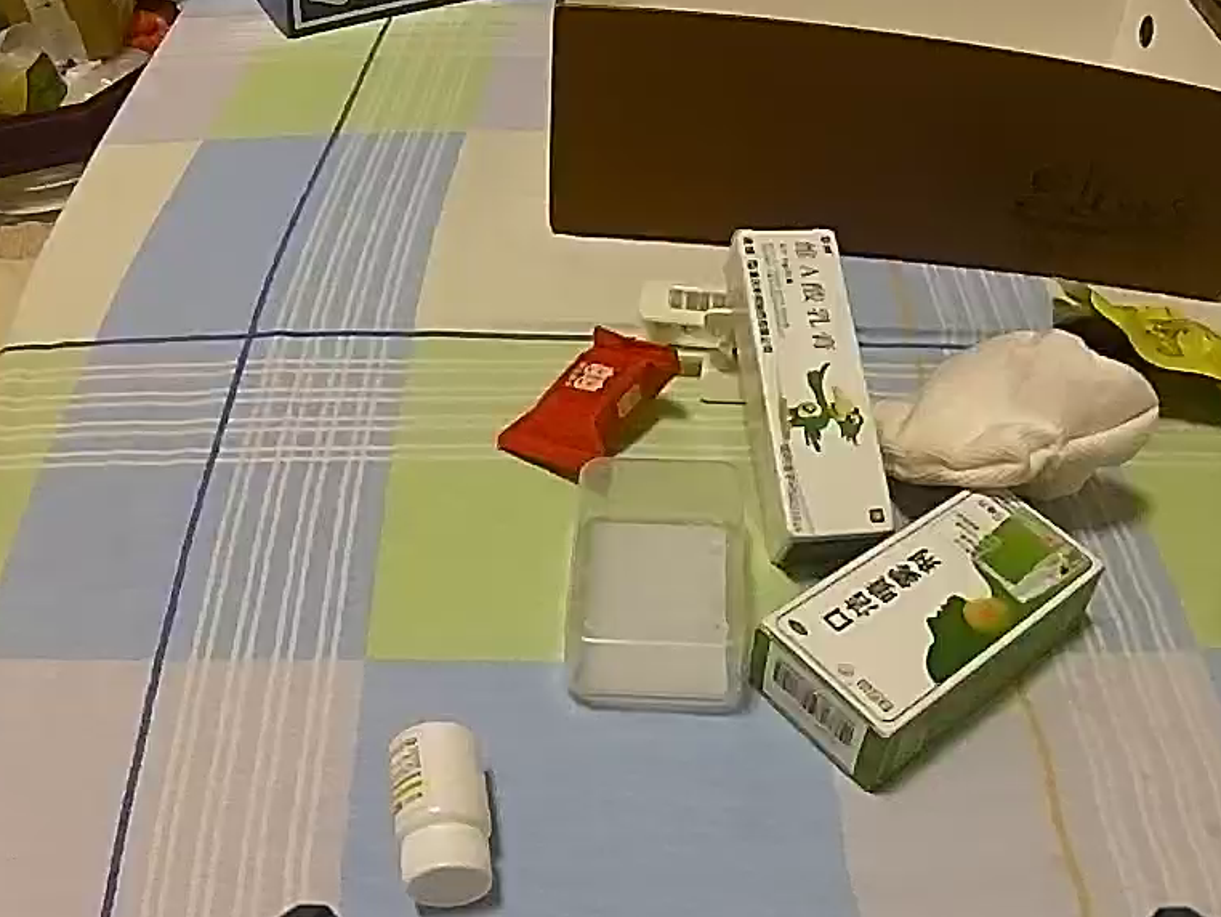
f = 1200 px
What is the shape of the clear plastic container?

Rectangular with rounded corners

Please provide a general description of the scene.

Several small items, including cartons with Chinese lettering, a red packet, a clear plastic container, a white bundle and a white bottle, lie on a multicoloured checked cloth. A large dark brown box stands behind them, and assorted clutter is visible at the upper left.

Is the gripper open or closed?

It appears to be open

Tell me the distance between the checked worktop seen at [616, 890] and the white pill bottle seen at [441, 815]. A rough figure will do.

6 centimetres

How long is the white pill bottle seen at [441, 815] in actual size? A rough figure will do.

5 centimetres

